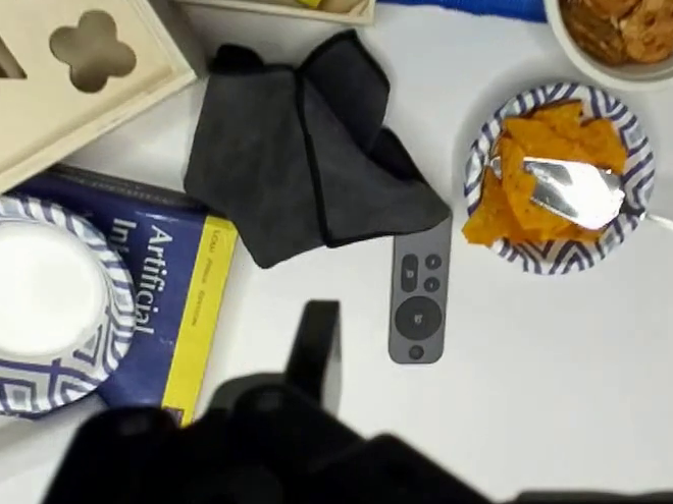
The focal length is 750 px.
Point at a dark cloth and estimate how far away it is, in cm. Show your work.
Position in the image: (282, 164)
Edges: (285, 64), (328, 246)
Span in the image = √((328 − 285)² + (246 − 64)²) = 187 px
Actual span ≈ 13.7 cm
Distance from the camera = focal length × actual span ÷ span in the image = 750 × 13.7 ÷ 187 = 54.9 cm
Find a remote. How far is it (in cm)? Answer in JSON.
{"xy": [417, 302], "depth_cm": 61.3}
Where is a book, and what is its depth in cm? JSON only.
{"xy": [203, 311], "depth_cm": 55.2}
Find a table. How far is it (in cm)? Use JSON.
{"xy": [583, 332], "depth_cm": 64.7}
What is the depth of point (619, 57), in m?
0.56
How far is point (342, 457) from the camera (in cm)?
9.5
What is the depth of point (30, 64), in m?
0.41
